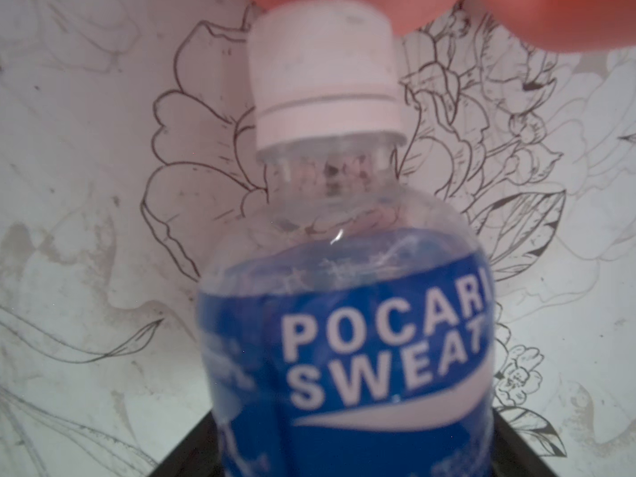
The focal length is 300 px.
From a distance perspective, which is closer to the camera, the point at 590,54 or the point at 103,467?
the point at 590,54

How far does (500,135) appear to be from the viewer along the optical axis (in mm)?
96

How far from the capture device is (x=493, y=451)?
6.9 centimetres

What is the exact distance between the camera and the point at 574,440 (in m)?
0.117

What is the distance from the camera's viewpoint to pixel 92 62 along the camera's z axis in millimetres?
95

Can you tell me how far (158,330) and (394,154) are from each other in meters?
0.098

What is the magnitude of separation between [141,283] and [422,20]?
0.117 meters

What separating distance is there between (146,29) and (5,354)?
0.109 m

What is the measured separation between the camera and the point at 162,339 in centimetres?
11.1

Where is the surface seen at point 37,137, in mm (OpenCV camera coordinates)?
(-82, -28, 99)

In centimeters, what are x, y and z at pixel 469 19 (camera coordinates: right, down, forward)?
(4.7, -6.3, 8.9)

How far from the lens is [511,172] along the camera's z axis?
0.321 ft

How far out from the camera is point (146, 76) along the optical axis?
95 millimetres

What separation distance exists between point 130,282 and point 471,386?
0.347ft

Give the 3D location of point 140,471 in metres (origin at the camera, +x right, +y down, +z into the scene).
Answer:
(-0.066, 0.082, 0.122)

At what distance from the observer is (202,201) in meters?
0.102

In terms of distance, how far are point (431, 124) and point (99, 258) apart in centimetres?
11.5

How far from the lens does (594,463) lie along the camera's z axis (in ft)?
0.391

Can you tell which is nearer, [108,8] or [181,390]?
[108,8]

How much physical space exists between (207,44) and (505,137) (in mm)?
98
